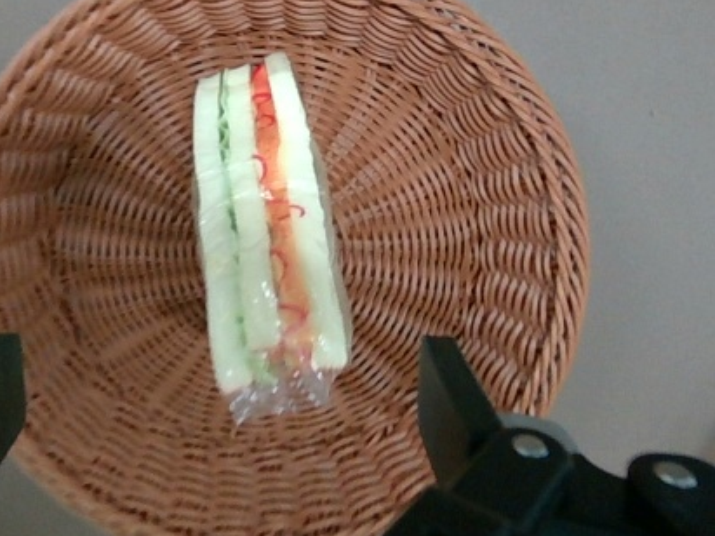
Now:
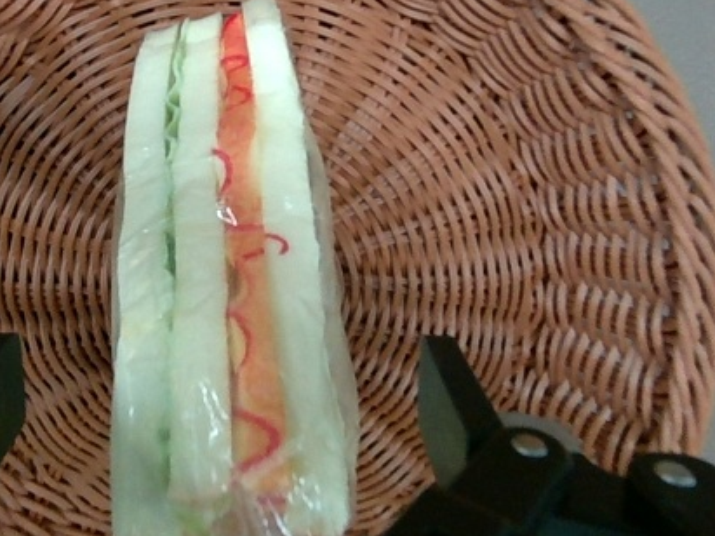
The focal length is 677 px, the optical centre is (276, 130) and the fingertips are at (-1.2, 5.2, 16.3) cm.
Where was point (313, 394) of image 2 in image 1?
[324, 292]
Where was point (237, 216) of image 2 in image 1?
[272, 195]
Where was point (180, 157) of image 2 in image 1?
[232, 161]
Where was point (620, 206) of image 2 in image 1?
[521, 184]
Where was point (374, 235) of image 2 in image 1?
[358, 212]
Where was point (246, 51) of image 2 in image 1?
[269, 90]
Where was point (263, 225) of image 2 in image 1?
[288, 199]
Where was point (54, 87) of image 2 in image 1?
[133, 118]
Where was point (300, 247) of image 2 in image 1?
[312, 212]
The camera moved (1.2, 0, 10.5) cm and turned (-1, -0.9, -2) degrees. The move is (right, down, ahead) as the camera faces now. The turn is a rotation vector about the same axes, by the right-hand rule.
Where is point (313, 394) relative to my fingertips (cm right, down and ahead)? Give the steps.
Match in image 1: (324, 292)
Lens distortion: small
Without the rotation = (324, 292) rotated by (1, 0.9, 2) degrees = (329, 281)
Parallax in y = 281 - 394 = -113 px
Pixels from centre = 281 - 130 = 151 px
Depth = (focal length * move down - pixels from centre * move ahead) / parallax = (677 * 0 - 151 * 10.5) / (-113) = (0 - 1585.5) / (-113) = -1585.5 / (-113) = 14.0 cm
Right of the camera = (x - centre x) * depth / focal length = (313 - 276) * 14.0 / 677 = 0.8 cm
Down from the camera = (y - centre y) * depth / focal length = (394 - 130) * 14.0 / 677 = 5.5 cm
From the fingertips = (right, down, depth) - fingertips = (0.8, 5.5, 14.0) - (-1.2, 5.2, 16.3) = (2.0, 0.3, -2.3) cm
Would the fingertips close on that exact spot? yes
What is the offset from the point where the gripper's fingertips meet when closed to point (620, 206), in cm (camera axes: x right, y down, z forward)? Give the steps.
Match in image 1: (521, 184)
Lens distortion: small
Without the rotation = (521, 184) rotated by (1, 0.9, 2) degrees = (531, 181)
Parallax in x = 531 - 620 = -89 px
Pixels from centre = 531 - 276 = 255 px
Depth = (focal length * move right - pixels from centre * move ahead) / parallax = (677 * 1.2 - 255 * 10.5) / (-89) = (812.4 - 2677.5) / (-89) = -1865.1 / (-89) = 21.0 cm
Right of the camera = (x - centre x) * depth / focal length = (620 - 276) * 21.0 / 677 = 10.7 cm
Down from the camera = (y - centre y) * depth / focal length = (206 - 130) * 21.0 / 677 = 2.4 cm
From the fingertips = (right, down, depth) - fingertips = (10.7, 2.4, 21.0) - (-1.2, 5.2, 16.3) = (11.9, -2.8, 4.7) cm
Would the fingertips close on that exact spot? no
